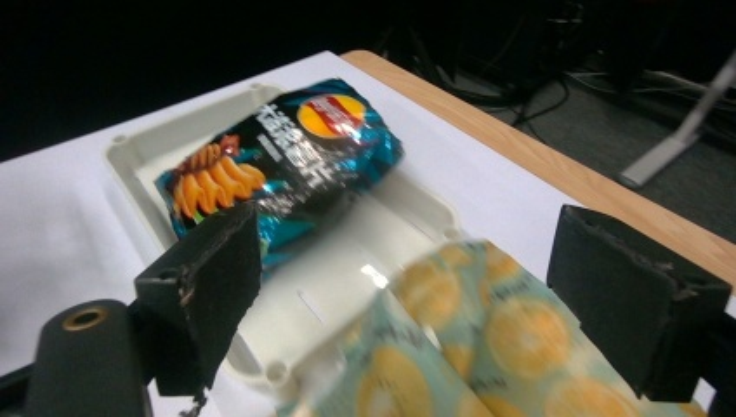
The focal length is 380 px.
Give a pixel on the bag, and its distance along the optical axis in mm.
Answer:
(452, 346), 186 mm

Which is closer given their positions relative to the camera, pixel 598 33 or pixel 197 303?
pixel 197 303

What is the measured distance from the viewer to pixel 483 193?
384 mm

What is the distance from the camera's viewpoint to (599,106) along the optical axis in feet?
5.25

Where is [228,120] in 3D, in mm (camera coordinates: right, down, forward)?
(-169, -106, 458)

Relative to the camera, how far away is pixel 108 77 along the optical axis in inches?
36.32

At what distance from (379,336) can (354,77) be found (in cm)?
44.9

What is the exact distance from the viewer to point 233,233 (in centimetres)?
8.1

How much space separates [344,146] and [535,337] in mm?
192

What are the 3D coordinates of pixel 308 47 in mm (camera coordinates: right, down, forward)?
(-198, -535, 1257)

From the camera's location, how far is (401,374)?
16.2cm

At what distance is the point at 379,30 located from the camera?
4.897 ft

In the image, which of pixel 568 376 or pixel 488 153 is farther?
pixel 488 153

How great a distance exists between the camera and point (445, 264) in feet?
0.70

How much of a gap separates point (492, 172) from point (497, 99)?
53.13 inches

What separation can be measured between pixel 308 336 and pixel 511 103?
159.3 centimetres

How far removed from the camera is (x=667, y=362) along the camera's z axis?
0.07 meters
